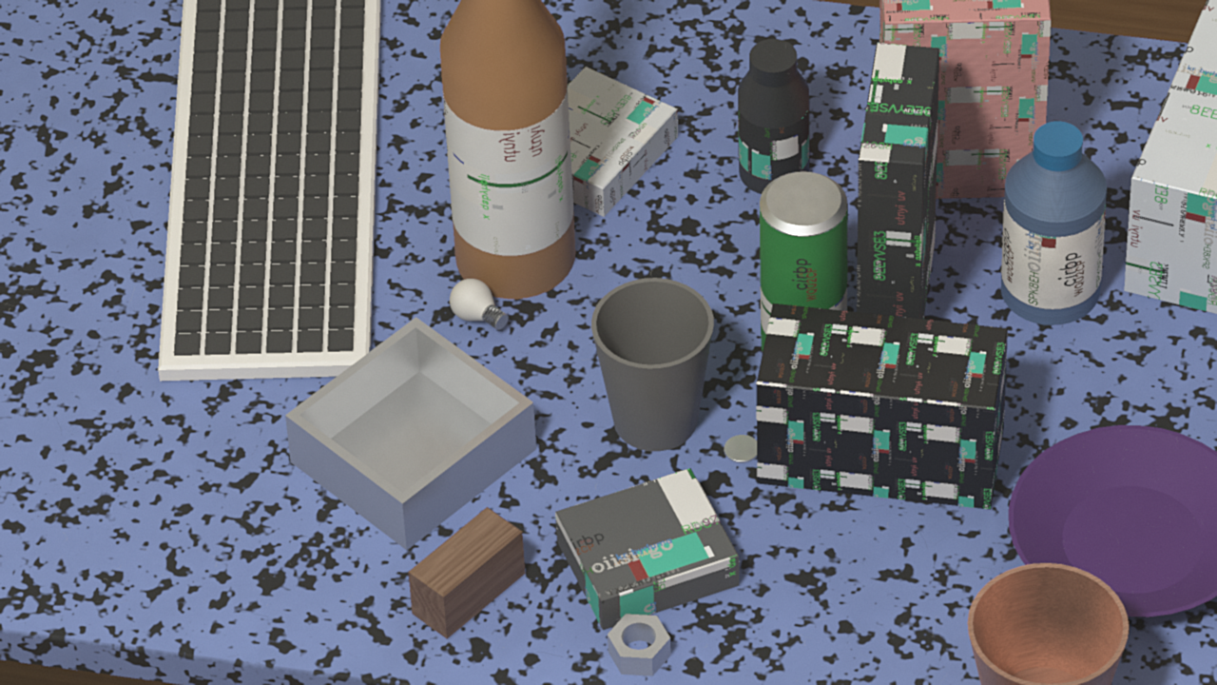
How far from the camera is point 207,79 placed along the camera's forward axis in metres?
3.336

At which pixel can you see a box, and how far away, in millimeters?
(898, 182), 3065 millimeters

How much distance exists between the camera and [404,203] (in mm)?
3280

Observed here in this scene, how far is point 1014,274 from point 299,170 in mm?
464

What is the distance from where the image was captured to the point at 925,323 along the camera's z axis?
307.2 cm

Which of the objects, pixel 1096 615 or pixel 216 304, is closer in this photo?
pixel 1096 615

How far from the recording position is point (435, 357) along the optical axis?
3.152m

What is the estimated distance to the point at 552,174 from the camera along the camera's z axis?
3155mm

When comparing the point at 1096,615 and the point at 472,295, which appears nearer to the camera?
the point at 1096,615

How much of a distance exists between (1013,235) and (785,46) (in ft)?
0.634

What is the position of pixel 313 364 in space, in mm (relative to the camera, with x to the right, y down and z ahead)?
(-182, 14, 3172)

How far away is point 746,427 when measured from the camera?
3.144 meters

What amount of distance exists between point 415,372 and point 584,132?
21.1 cm

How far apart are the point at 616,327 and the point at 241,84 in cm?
36.0

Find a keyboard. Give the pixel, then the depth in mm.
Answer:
(272, 190), 3271 mm

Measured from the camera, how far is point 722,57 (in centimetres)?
336.0

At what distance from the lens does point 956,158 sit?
10.631 ft

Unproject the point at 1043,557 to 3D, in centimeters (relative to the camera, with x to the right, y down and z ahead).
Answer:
(25.8, 12.7, 305.0)
